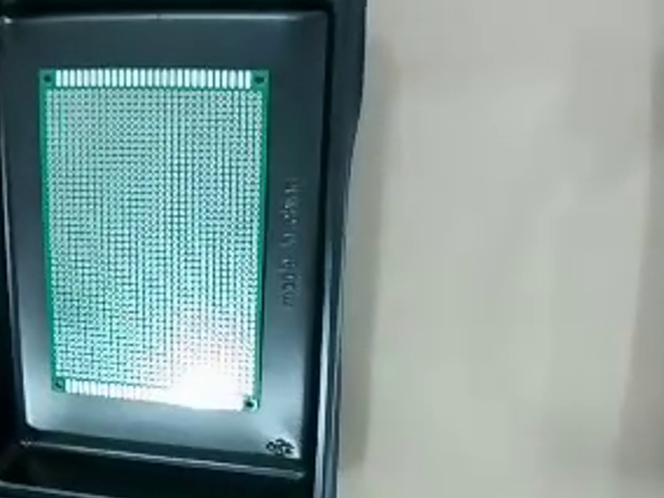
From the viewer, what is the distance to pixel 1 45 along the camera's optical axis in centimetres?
27.1

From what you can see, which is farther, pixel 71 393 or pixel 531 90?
pixel 71 393

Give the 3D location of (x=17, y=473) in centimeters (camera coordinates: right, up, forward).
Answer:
(-11.7, -8.3, 28.8)

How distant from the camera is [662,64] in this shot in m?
0.261

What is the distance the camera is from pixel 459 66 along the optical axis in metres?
0.267

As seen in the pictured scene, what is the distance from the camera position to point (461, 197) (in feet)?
0.905

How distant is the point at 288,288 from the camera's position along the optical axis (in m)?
0.283

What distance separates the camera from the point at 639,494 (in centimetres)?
29.4

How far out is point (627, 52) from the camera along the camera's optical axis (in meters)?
0.261

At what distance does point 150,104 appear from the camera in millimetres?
274

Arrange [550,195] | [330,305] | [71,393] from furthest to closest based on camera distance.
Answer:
[71,393] → [550,195] → [330,305]

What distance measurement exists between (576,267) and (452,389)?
6.1cm

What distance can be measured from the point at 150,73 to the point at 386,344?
0.123m

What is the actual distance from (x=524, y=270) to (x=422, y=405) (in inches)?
2.38

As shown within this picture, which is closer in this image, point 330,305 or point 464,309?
point 330,305

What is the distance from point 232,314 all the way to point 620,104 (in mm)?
151

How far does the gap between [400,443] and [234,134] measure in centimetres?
12.4

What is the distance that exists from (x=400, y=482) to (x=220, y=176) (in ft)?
0.422

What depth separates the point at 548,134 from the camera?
26.9cm

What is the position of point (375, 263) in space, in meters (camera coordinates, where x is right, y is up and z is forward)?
(0.015, -0.005, 0.283)

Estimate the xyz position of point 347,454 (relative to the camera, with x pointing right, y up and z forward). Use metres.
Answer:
(0.006, -0.075, 0.298)

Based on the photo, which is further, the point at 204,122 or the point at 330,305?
the point at 204,122

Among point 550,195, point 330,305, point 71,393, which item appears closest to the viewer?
point 330,305
